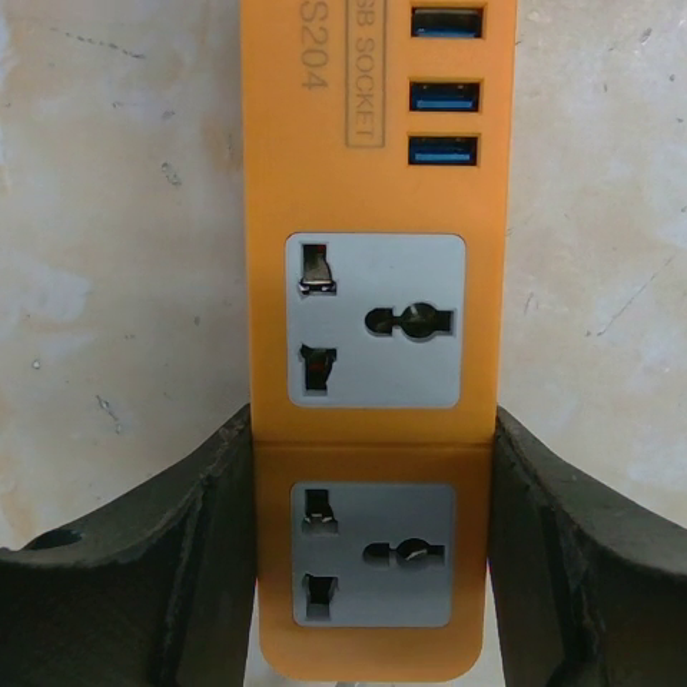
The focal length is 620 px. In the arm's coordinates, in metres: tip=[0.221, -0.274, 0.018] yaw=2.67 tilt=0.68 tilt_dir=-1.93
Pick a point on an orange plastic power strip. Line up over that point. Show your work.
Orange plastic power strip: pixel (338, 53)
Spot straight below the gripper: (376, 423)
Offset right in the picture ≈ -0.004 m
Offset up in the picture ≈ 0.076 m
Picture right, in the arm's axes = (cos(yaw), sin(yaw)) = (cos(2.67), sin(2.67)) = (-0.891, 0.454)
Picture up, in the arm's axes = (-sin(yaw), cos(yaw)) = (-0.454, -0.891)
Move = offset right × picture right + offset up × picture up = -0.004 × (-0.891, 0.454) + 0.076 × (-0.454, -0.891) = (-0.031, -0.070) m
New position = tip + move = (0.221, -0.274) + (-0.031, -0.070) = (0.190, -0.344) m
Length of the move = √((-0.031)² + (-0.070)²) = 0.077 m
Lined up before moving (within 0.02 m)? 0.077 ≥ 0.02, so no
